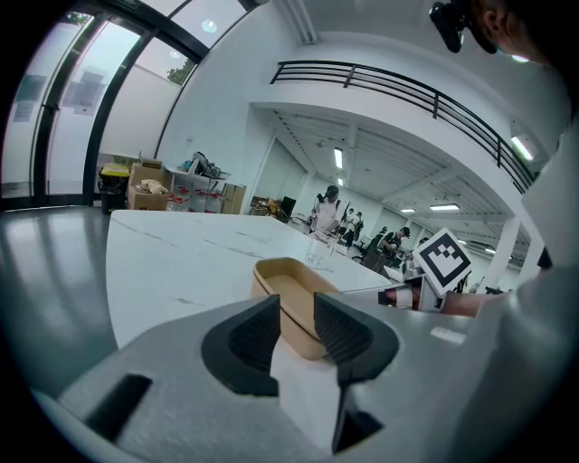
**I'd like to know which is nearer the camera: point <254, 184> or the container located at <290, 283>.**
Should be the container located at <290, 283>.

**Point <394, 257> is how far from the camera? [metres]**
2.478 metres from the camera.

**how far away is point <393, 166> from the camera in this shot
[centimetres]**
Roughly 271.3 centimetres.

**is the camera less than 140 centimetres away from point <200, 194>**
No.

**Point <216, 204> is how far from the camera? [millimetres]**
Roughly 2052 millimetres from the viewpoint.

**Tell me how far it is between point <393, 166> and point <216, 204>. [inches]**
They're about 155.9 inches apart.

